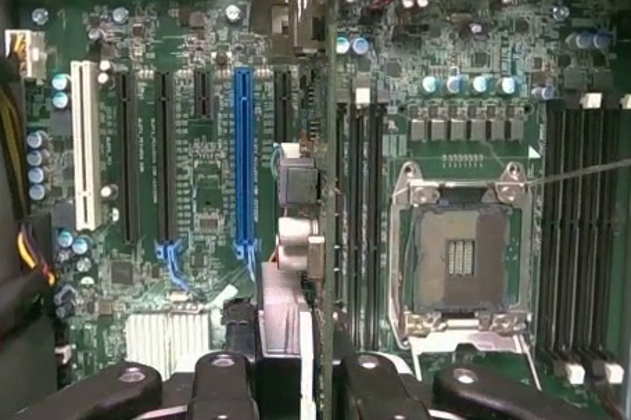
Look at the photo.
**Question:** Grasp planning: width of the open CPU socket at (463, 252)?
**Answer:** Roughly 3.1in.

**Question:** What distance is the open CPU socket at (463, 252) from the camera at?
**Answer:** Roughly 11.5in.

